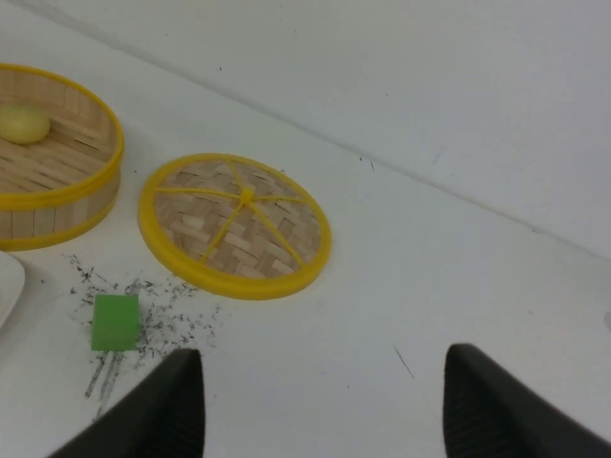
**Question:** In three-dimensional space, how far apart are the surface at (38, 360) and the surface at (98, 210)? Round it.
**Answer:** Best guess: 17 centimetres.

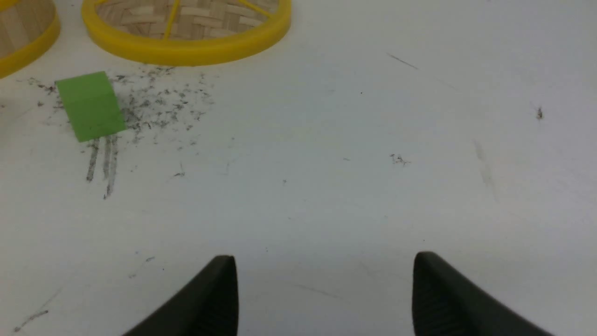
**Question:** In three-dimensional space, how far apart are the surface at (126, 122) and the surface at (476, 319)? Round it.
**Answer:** Best guess: 31 centimetres.

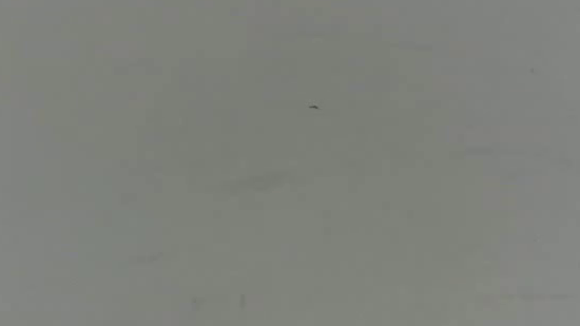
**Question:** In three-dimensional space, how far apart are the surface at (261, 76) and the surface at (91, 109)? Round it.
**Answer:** Best guess: 7 centimetres.

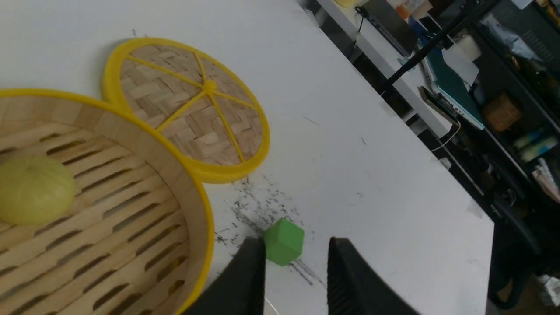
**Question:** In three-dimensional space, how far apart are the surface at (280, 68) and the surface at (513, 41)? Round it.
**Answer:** Best guess: 175 centimetres.

